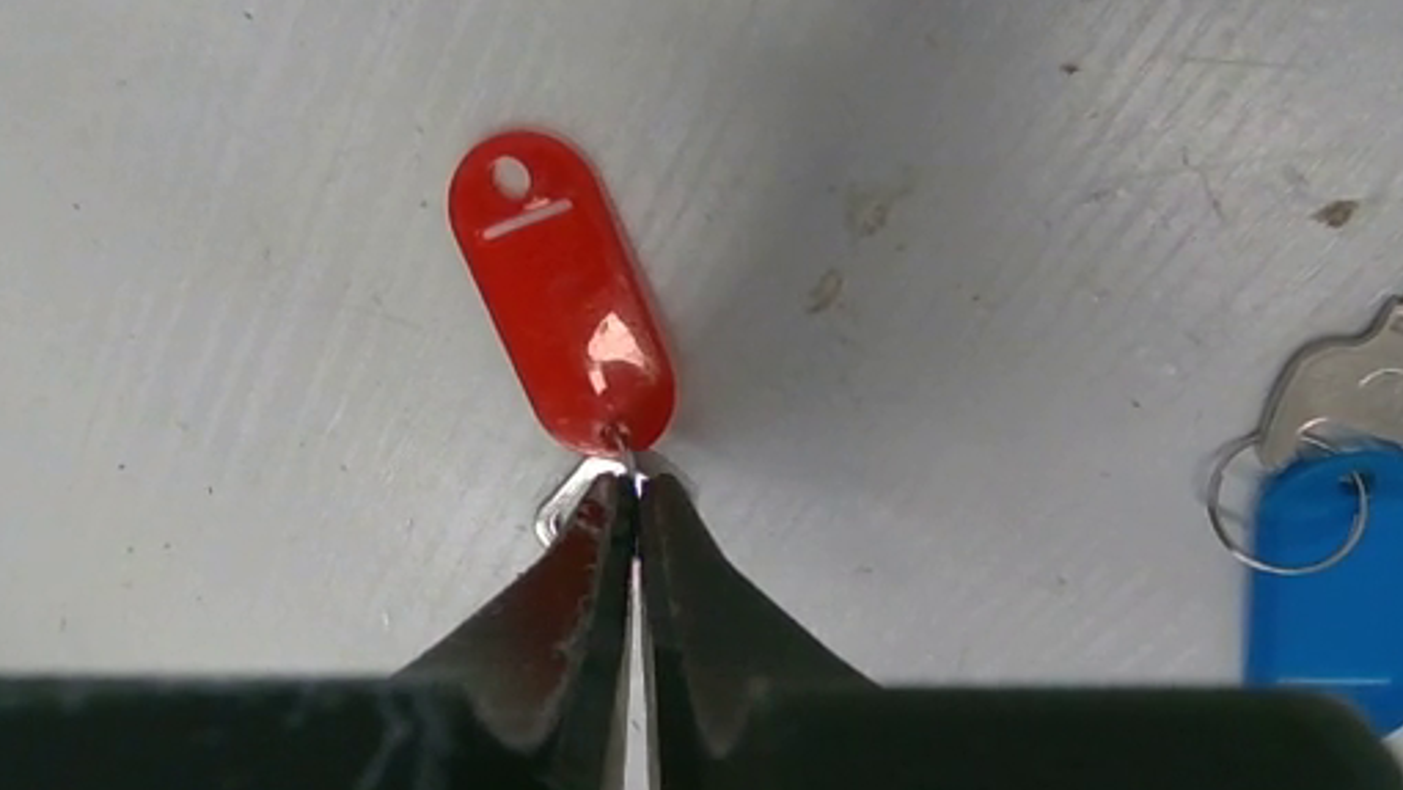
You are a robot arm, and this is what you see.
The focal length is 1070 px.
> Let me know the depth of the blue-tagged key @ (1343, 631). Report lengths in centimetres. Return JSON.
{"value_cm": 14.1}
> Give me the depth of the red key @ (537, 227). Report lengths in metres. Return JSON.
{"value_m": 0.146}
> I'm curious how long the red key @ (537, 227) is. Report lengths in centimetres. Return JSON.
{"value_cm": 4.8}
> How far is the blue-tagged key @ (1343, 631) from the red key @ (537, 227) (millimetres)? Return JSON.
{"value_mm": 121}
